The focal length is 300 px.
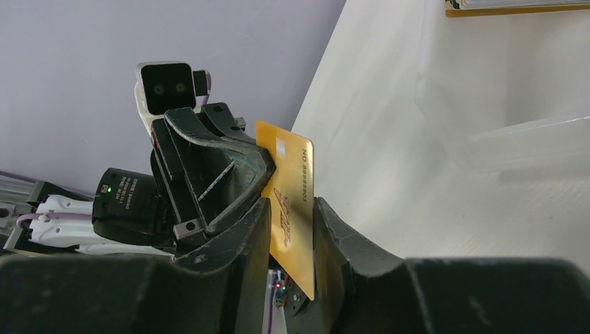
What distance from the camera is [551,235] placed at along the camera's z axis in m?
0.18

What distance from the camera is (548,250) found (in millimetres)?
180

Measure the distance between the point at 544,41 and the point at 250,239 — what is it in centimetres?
24.8

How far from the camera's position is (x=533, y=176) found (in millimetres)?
196

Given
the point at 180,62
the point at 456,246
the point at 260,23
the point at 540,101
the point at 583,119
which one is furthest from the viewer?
the point at 260,23

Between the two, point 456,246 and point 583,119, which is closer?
point 583,119

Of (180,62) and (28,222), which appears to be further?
(28,222)

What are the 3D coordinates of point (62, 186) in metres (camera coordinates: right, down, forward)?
(-0.562, 0.044, 0.727)

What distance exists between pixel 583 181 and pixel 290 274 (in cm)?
17.6

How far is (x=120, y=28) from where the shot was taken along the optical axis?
55.4cm

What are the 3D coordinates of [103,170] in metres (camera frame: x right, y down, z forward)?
(-0.457, 0.005, 0.717)

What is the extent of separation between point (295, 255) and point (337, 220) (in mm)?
57

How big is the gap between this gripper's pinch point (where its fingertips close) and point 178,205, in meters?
0.11

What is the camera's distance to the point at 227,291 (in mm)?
60

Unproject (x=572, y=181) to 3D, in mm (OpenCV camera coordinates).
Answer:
(165, 8, 176)

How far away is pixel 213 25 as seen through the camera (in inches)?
22.73

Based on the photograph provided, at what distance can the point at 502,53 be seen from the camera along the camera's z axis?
0.23 m

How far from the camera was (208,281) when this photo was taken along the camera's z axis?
0.157ft

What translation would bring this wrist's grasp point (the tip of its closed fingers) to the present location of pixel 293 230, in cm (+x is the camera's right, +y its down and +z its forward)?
(0.1, 1.5, 0.5)

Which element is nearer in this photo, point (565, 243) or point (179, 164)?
point (565, 243)

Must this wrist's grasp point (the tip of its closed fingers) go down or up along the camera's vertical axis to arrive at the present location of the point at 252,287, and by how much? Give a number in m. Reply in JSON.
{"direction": "down", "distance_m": 0.021}

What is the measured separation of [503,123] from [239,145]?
194 millimetres

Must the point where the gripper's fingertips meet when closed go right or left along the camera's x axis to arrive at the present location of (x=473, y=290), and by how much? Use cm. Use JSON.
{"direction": "right", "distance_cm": 2.1}

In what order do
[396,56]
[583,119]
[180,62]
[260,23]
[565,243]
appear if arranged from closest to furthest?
1. [583,119]
2. [565,243]
3. [180,62]
4. [396,56]
5. [260,23]

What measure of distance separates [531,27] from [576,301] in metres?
0.27

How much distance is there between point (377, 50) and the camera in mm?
417

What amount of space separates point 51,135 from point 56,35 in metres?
0.22
